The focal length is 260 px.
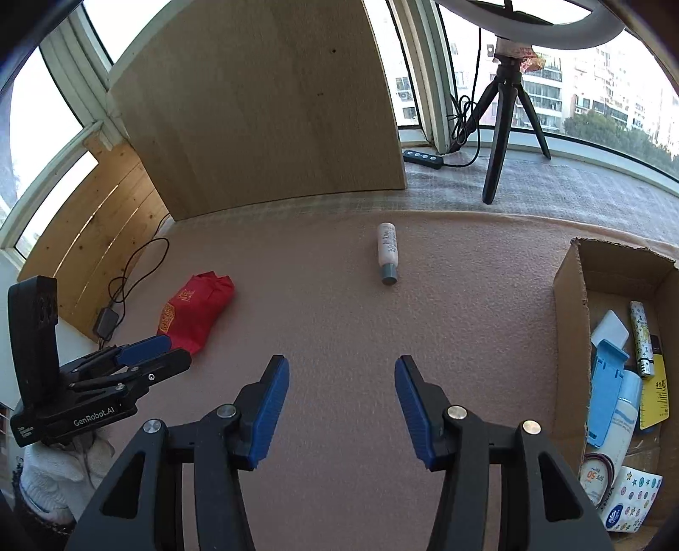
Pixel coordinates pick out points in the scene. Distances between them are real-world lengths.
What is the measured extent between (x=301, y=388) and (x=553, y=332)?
239 mm

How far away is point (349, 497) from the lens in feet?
0.538

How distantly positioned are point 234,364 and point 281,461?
0.394ft

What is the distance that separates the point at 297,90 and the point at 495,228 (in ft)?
0.985

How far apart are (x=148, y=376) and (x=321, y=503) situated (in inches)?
6.64

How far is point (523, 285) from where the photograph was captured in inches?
8.24

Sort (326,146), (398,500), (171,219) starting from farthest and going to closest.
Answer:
1. (171,219)
2. (326,146)
3. (398,500)

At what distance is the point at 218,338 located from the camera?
29.4 centimetres

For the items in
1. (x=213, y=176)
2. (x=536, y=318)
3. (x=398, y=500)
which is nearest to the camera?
(x=398, y=500)

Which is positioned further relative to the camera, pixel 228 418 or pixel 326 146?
pixel 326 146

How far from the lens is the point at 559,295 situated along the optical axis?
0.578 ft

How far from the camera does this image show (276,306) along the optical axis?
0.956 feet

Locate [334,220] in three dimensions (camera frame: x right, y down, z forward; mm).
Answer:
(-8, -98, 339)

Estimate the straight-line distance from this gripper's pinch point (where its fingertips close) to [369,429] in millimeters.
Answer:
99

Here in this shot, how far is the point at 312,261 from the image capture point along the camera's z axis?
31.0 centimetres

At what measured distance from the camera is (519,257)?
0.226 meters

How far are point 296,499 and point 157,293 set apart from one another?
42.2cm

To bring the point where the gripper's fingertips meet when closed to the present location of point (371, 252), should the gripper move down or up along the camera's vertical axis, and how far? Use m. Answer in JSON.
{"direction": "up", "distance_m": 0.083}

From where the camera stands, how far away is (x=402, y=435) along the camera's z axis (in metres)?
0.181

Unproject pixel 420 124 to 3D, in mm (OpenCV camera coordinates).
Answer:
(139, -297, 373)

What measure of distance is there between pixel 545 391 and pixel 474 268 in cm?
13.9

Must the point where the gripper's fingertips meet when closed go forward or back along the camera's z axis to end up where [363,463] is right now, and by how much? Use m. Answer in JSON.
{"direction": "forward", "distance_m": 0.048}

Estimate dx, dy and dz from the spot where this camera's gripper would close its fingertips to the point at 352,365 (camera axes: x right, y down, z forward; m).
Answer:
(0.009, 0.026, 0.098)

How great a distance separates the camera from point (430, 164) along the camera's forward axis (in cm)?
34.2

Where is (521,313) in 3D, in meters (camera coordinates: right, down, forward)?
(0.164, 0.017, 0.198)

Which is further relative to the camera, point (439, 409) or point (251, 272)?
point (251, 272)

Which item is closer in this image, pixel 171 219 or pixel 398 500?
pixel 398 500
